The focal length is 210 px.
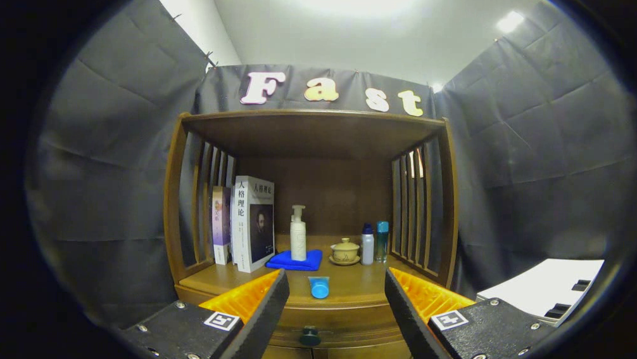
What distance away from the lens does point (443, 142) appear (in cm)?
35.9

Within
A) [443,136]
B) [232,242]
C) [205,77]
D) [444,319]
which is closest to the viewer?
[444,319]

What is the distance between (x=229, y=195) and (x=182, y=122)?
261 mm

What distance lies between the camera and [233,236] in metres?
0.46

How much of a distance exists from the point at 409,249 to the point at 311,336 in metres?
0.36

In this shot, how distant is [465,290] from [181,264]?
4.637 feet

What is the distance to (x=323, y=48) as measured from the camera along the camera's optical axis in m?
2.00

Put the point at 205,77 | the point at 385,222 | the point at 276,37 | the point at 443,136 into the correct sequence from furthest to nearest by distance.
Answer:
the point at 276,37 > the point at 205,77 > the point at 385,222 > the point at 443,136

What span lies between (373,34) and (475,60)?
1.31 metres

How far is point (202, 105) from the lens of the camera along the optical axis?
3.681ft

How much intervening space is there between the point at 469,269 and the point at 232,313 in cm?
132.8

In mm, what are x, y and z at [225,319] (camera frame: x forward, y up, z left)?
(64, -71, 44)

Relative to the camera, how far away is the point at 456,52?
149.1 cm

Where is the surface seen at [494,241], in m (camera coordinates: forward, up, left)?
(0.756, -0.381, -0.925)

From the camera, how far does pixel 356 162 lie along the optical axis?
698 millimetres

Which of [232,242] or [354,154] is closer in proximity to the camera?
[232,242]

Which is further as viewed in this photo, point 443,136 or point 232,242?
point 232,242

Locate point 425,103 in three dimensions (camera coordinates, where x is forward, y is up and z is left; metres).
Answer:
(1.483, 0.755, -0.889)

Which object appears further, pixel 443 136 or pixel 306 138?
pixel 306 138

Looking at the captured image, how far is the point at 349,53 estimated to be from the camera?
197.0cm

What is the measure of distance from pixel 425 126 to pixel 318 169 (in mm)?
400

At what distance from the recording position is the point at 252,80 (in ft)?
4.30

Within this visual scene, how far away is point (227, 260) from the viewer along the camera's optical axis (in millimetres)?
483
